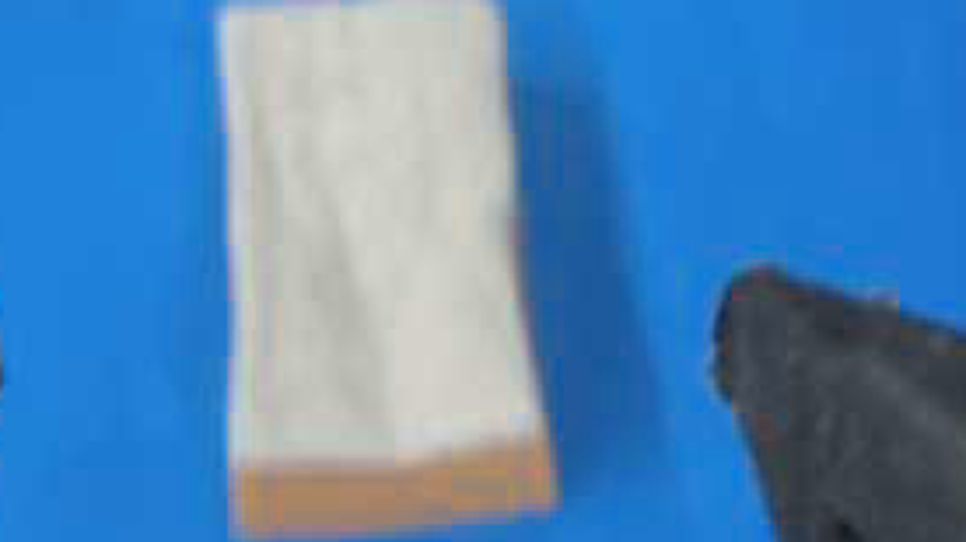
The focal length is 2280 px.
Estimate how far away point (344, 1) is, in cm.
46.5
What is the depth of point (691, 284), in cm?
44.3
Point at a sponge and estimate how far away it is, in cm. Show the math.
Position in the image: (372, 260)
Endpoints: (229, 275), (519, 248)
Apparent span = sqrt((519 - 229)^2 + (275 - 248)^2) = 291 px
Physical span: about 5.4 cm
Distance = focal length * physical span / apparent span = 2280 * 5.4 / 291 = 42.3 cm
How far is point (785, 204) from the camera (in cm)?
45.1
